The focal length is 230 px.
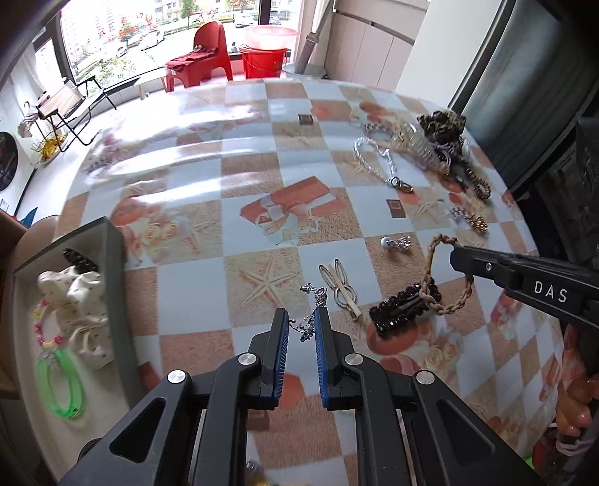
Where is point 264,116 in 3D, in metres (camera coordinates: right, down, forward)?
(-0.053, -0.196, 0.280)

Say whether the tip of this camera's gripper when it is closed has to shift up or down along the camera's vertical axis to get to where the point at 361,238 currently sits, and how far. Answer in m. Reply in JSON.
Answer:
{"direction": "up", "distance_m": 0.051}

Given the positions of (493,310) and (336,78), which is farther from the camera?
(336,78)

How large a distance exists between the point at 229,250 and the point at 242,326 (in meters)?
0.068

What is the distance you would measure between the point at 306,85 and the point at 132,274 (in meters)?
0.389

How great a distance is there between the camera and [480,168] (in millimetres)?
324

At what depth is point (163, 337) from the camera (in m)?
0.159

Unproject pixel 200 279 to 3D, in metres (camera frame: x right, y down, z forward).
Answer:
(-0.087, 0.021, 0.184)

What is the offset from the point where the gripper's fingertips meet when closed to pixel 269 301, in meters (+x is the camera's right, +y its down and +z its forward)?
(-0.026, 0.002, 0.054)

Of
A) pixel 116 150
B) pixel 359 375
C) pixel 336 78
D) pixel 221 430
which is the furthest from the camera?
pixel 336 78

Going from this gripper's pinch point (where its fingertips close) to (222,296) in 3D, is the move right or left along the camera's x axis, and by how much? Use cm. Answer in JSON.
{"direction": "left", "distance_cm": 6.6}

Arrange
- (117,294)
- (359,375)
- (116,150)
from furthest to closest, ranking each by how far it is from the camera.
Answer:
(116,150)
(117,294)
(359,375)

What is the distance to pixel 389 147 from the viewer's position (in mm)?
290

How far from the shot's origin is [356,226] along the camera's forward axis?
225 millimetres

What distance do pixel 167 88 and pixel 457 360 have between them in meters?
2.007

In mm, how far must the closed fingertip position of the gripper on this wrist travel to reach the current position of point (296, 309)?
54

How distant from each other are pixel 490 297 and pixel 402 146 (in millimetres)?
243

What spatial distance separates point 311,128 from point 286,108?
59 mm

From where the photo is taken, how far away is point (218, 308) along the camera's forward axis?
0.176 m

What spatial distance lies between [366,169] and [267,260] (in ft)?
0.546

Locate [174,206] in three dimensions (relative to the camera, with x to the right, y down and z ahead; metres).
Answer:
(-0.133, -0.051, 0.210)

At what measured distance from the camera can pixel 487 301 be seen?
20.9 centimetres

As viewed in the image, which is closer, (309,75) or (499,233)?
(499,233)

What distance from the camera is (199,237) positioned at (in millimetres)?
200

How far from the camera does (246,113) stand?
0.279 m

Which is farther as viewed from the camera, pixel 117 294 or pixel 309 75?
pixel 309 75

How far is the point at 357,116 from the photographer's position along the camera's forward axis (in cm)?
30.7
